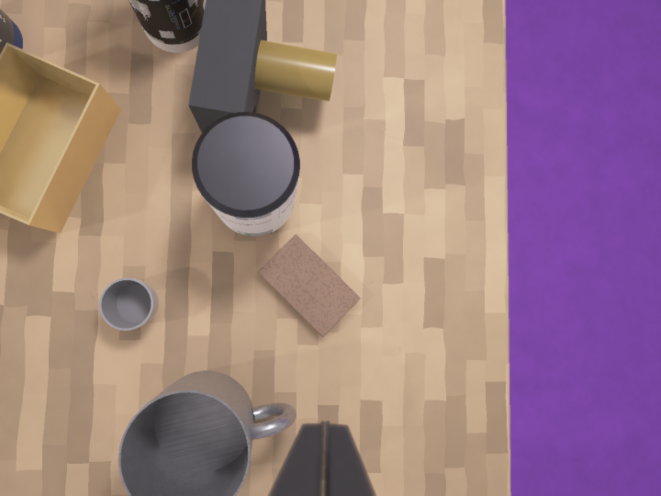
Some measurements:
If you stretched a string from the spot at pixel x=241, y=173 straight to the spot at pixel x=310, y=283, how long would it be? 5.4 inches.
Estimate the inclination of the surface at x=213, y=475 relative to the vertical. 2°.
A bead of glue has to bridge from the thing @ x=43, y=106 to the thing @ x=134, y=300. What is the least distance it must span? 2.5 inches.
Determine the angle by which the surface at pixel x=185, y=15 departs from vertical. 0°.
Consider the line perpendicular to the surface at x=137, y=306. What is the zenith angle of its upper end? 0°.
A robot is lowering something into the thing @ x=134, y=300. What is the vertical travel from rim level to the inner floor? 1.2 inches.
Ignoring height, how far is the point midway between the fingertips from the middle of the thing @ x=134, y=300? 4.8 inches.
